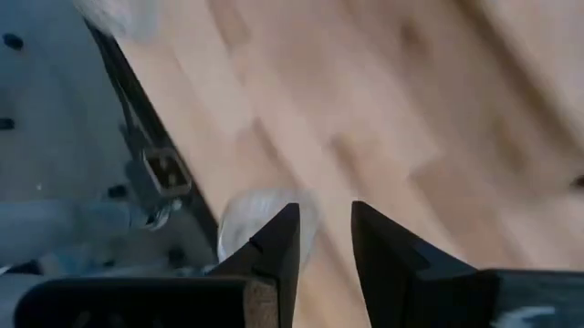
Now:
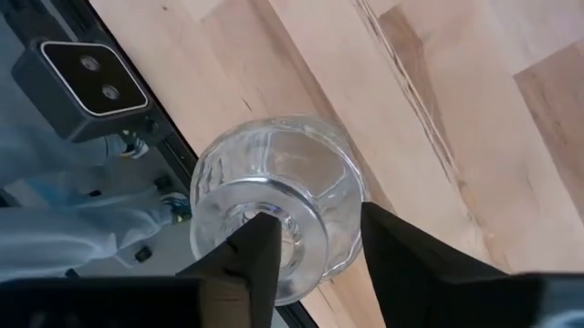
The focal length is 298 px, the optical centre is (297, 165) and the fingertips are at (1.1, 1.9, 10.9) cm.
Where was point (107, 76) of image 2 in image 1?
[171, 169]
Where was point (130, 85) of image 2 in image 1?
[181, 174]
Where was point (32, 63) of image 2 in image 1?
[137, 165]
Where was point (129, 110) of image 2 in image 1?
[180, 189]
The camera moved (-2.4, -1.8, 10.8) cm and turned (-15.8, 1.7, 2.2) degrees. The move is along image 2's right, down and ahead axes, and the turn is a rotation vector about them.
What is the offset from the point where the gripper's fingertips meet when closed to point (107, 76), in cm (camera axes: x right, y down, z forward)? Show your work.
Same point in image 1: (171, 169)
Lens distortion: small
With the camera's turn undone = (171, 169) rotated by (15.8, -1.7, -2.2) degrees = (155, 90)
Parallax in x = 155 - 107 = 48 px
Pixels from centre = 155 - 297 = -142 px
Depth = (focal length · move right - pixels from centre · move ahead) / parallax = (298 · (-2.4) - (-142) · 10.8) / 48 = (-715.2 - (-1533.6)) / 48 = 818.4 / 48 = 17.1 cm
Right of the camera ≈ -11.1 cm
Down from the camera ≈ -5.2 cm
From the fingertips = (right, down, depth) - fingertips = (-11.1, -5.2, 17.1) - (1.1, 1.9, 10.9) = (-12.2, -7.1, 6.2) cm
Between the fingers? no
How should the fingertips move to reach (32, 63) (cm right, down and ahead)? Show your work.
Same point in image 1: (137, 165)
Lens distortion: small
With the camera's turn undone = (137, 165) rotated by (15.8, -1.7, -2.2) degrees = (118, 87)
Parallax in x = 118 - 32 = 86 px
Pixels from centre = 118 - 297 = -179 px
Depth = (focal length · move right - pixels from centre · move ahead) / parallax = (298 · (-2.4) - (-179) · 10.8) / 86 = (-715.2 - (-1933.2)) / 86 = 1218 / 86 = 14.2 cm
Right of the camera ≈ -12.8 cm
Down from the camera ≈ -4.9 cm
From the fingertips = (right, down, depth) - fingertips = (-12.8, -4.9, 14.2) - (1.1, 1.9, 10.9) = (-13.9, -6.8, 3.3) cm
Between the fingers? no
